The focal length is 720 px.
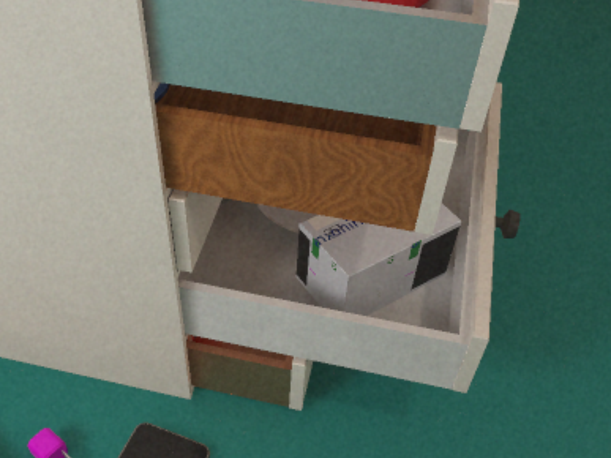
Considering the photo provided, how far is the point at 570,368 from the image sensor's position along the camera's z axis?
2.437 feet

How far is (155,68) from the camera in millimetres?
435

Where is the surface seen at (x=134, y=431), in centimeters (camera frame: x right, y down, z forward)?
(-15.9, 19.0, 65.6)

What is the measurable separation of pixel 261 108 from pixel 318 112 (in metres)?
0.045

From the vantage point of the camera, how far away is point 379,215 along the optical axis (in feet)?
1.585

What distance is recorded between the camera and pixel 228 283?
0.671 metres

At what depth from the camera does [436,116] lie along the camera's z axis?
1.376 feet

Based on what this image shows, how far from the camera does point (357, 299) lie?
0.621 m

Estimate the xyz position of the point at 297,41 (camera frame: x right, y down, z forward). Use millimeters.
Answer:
(-5, -103, 403)

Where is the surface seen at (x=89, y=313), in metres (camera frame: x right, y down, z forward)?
(-0.190, 0.074, 0.621)

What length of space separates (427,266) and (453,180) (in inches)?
6.37

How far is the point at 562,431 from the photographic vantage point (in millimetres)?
692

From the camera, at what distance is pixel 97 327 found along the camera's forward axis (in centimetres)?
63.5

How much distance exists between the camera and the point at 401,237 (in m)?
0.621
